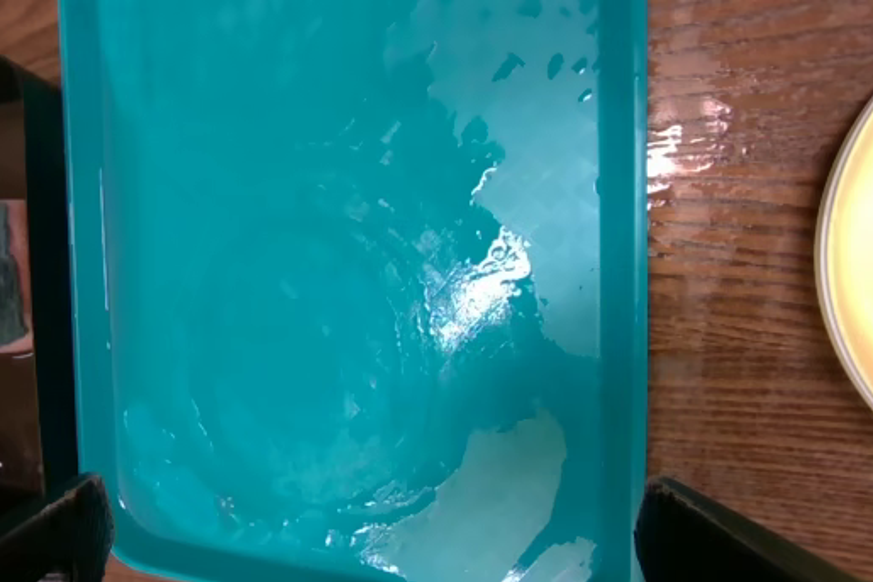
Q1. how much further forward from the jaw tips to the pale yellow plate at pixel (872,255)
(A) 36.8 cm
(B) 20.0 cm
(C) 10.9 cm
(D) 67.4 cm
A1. C

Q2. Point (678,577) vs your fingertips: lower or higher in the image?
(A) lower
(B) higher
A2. A

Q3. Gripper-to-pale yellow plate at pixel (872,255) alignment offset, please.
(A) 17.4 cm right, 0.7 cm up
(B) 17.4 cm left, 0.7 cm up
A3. A

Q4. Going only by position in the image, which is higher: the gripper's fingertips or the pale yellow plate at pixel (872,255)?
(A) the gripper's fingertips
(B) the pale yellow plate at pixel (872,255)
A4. B

